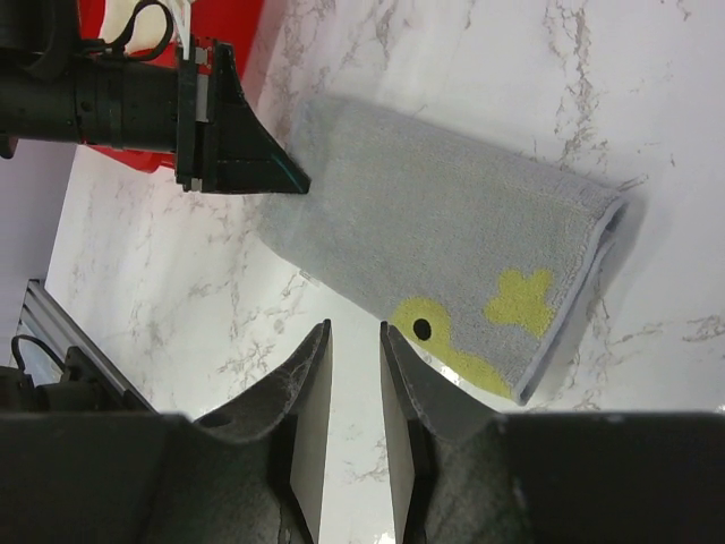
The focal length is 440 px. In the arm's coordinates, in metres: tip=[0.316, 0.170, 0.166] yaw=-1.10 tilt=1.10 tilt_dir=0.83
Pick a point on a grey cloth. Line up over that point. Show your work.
Grey cloth: at (465, 243)
Where the gripper would land: (491, 330)
Offset right in the image ≈ -0.016 m
Offset up in the image ≈ 0.055 m
Image right, in the arm's axes = (cos(yaw), sin(yaw)) = (cos(-1.10), sin(-1.10)) = (0.454, -0.891)
Image up, in the arm's axes = (-sin(yaw), cos(yaw)) = (0.891, 0.454)
Move = offset right × image right + offset up × image up = -0.016 × (0.454, -0.891) + 0.055 × (0.891, 0.454) = (0.042, 0.039) m
Target = tip + move = (0.316, 0.170) + (0.042, 0.039) = (0.358, 0.209) m
Length of the move = √(0.042² + 0.039²) = 0.057 m
Lined up before moving (within 0.02 m)? 0.057 ≥ 0.02, so no
